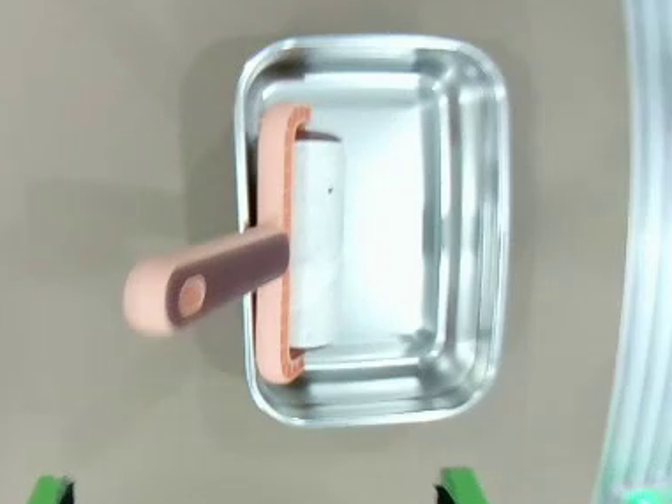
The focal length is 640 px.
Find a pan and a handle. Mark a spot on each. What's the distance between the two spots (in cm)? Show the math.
Pan: pixel (461, 302), depth ≈ 34.0 cm
Handle: pixel (205, 279), depth ≈ 20.5 cm
Offset across the image ≈ 13.1 cm
Depth offset = 34.0 - 20.5 = 13.5 cm
Straight-line distance = sqrt(offset across the image^2 + depth offset^2) = sqrt(13.1^2 + 13.5^2) = 18.8 cm
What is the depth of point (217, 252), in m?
0.21
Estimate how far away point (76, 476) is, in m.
0.37
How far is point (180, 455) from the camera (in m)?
0.37
